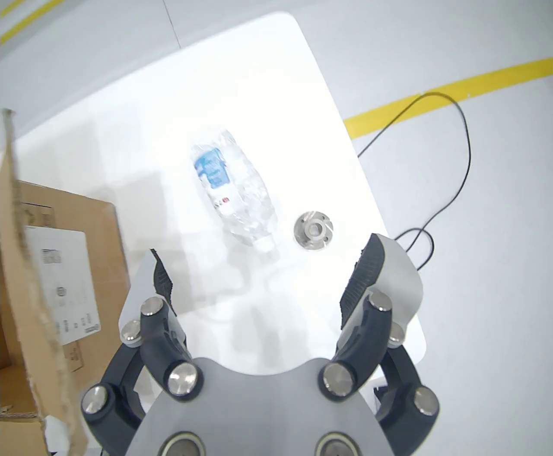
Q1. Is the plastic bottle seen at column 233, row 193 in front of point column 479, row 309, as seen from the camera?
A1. yes

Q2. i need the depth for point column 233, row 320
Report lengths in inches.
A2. 12.5 inches

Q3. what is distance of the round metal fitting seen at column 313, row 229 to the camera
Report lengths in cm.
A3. 30.9 centimetres

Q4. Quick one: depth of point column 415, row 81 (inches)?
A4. 34.0 inches

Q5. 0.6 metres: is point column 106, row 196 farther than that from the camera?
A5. no

